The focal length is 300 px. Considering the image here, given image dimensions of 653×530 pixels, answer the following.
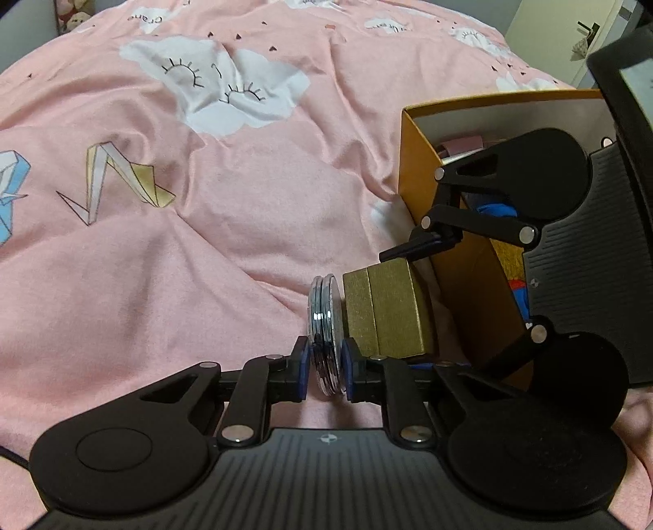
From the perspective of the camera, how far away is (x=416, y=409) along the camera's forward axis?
70 millimetres

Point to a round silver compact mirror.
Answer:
(324, 322)

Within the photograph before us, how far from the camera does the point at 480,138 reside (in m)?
0.22

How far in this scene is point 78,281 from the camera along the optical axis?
0.397 ft

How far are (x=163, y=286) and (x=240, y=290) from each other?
0.173ft

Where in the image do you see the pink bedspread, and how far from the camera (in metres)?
(203, 245), 0.207 metres

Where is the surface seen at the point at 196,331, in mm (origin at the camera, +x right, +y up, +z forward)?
(-75, -34, 161)

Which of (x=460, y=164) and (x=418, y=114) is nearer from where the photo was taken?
(x=460, y=164)

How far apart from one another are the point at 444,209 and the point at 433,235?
0.01 metres

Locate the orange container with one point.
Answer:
(433, 184)

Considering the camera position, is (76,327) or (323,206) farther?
(323,206)

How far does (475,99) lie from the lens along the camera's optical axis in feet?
0.63

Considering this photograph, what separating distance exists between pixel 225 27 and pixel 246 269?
0.49 meters

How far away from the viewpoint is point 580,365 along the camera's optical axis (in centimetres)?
7.8

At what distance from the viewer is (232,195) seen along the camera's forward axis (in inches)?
8.70

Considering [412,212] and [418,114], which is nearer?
[418,114]

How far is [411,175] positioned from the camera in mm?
232

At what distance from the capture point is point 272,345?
0.589 feet

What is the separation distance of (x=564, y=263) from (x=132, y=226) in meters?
0.24

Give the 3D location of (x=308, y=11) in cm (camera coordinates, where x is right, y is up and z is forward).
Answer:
(-4.1, 58.7, 49.6)
